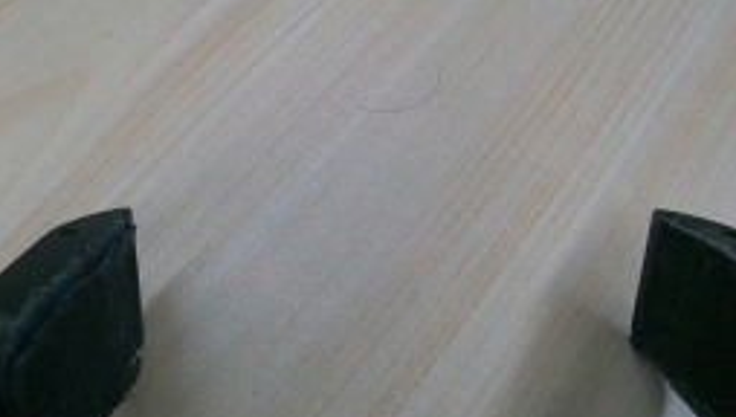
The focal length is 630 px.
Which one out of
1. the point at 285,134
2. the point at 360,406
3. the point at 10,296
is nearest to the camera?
the point at 10,296

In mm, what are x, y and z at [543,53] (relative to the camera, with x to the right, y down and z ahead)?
(37, -33, 134)

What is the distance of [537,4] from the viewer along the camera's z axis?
0.462 feet

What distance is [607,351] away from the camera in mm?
105

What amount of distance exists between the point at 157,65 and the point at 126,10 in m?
0.02

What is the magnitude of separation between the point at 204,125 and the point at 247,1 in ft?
0.11

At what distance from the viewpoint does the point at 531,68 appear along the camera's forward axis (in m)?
0.13

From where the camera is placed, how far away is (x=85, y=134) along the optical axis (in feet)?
0.39

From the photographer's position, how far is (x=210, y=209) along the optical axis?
0.370 feet

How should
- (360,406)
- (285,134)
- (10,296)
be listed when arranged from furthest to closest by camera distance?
1. (285,134)
2. (360,406)
3. (10,296)

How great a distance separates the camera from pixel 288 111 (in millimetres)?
124

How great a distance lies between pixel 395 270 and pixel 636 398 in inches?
1.69

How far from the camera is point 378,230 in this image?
0.371 feet

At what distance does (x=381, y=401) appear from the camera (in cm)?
9.9

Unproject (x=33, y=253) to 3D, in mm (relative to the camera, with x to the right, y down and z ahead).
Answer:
(-40, 5, 73)

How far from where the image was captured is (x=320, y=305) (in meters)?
0.11

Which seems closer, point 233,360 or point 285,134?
point 233,360

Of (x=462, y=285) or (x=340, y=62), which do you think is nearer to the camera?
(x=462, y=285)

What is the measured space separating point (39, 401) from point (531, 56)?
4.38 inches

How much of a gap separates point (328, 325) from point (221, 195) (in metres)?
0.03

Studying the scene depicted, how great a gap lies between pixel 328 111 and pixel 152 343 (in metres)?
0.06

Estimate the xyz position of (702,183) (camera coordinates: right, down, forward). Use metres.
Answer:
(0.063, -0.005, 0.121)
